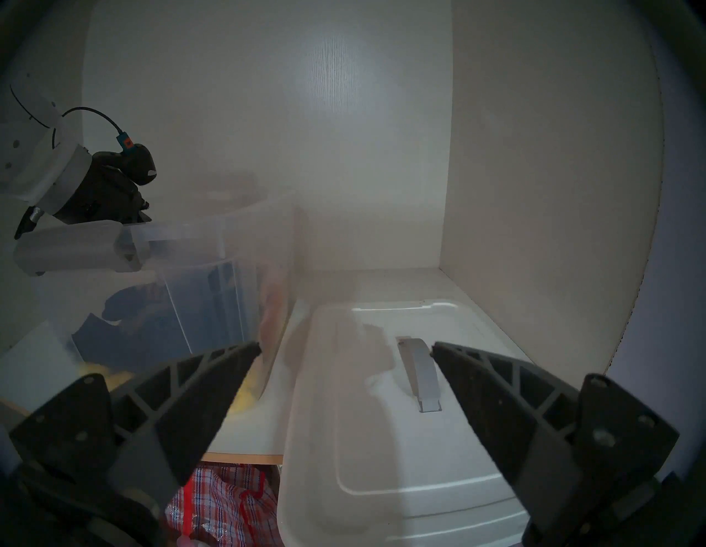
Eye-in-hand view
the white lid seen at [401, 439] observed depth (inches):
10
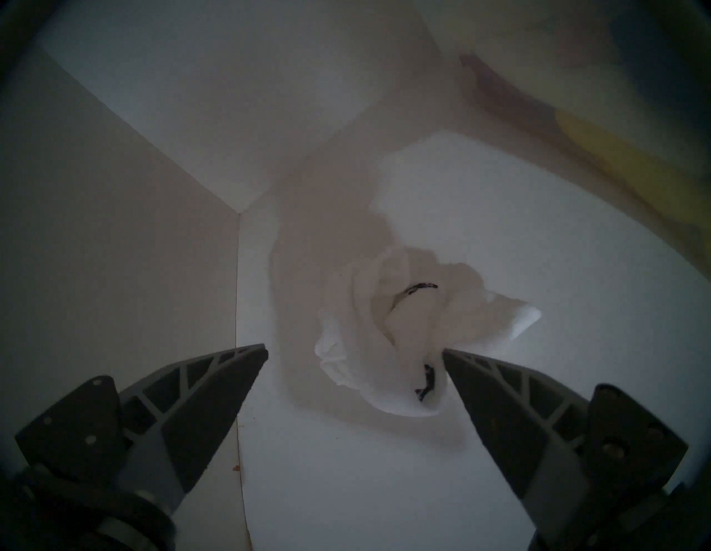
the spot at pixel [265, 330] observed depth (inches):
11
